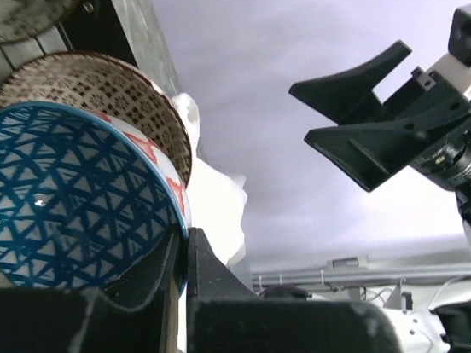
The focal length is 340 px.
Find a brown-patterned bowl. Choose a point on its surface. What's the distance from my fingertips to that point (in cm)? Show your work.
Where the fingertips would meet: pixel (187, 233), depth ≈ 14.9 cm
Brown-patterned bowl: pixel (72, 80), depth ≈ 19.2 cm
Ahead = object depth - fingertip depth = 19.2 - 14.9 = 4.3 cm
Right of the fingertips ≈ -6.9 cm
Down from the fingertips ≈ -8.3 cm
Distance = √(ahead² + right² + down²) = √(4.3² + (-6.9)² + (-8.3)²) = 11.6 cm
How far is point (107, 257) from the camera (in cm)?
17.8
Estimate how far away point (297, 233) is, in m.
0.821
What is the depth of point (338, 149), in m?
0.293
